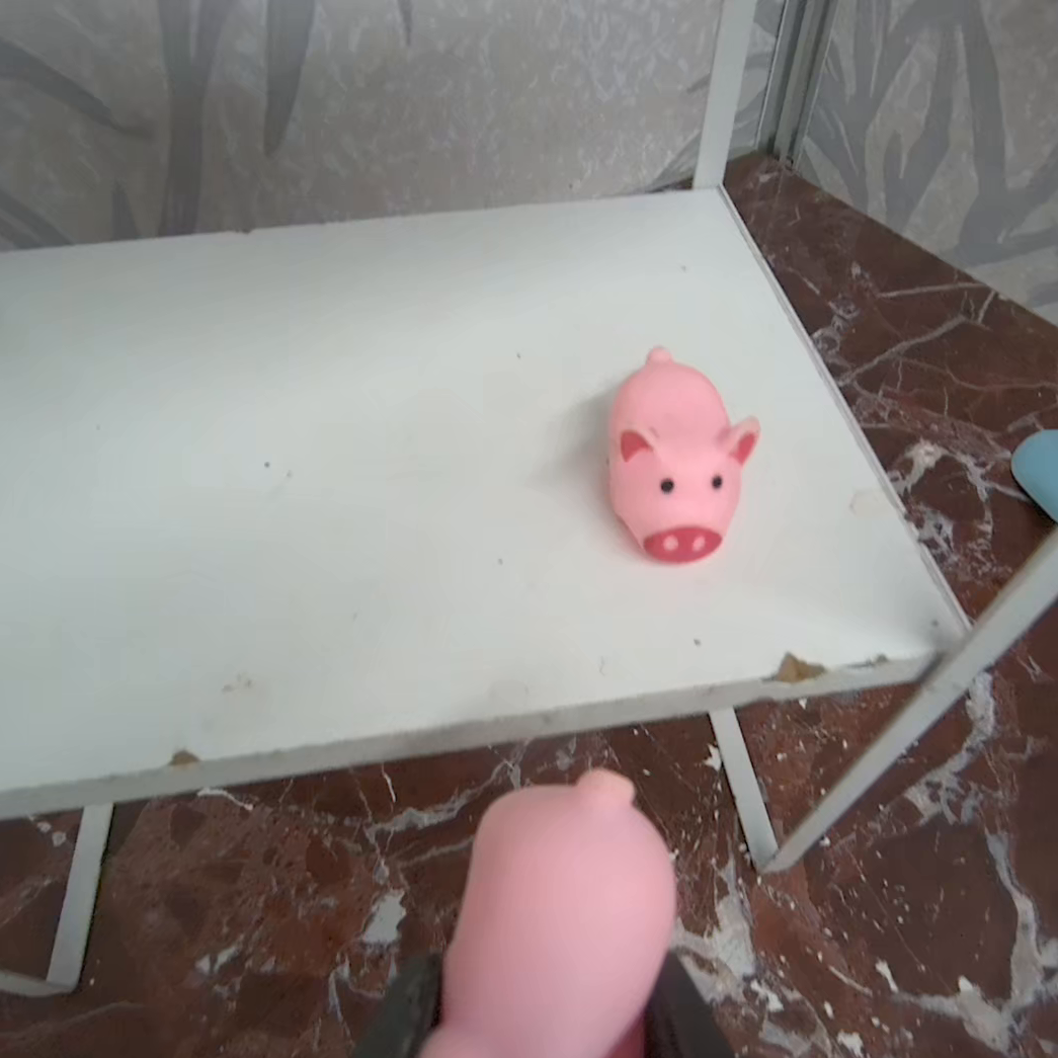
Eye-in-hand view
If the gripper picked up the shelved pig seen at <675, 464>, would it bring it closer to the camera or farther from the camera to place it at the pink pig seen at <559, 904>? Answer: Closer
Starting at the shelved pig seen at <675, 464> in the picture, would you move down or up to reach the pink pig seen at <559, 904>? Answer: Down
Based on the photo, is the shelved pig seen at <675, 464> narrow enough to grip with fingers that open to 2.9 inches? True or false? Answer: True
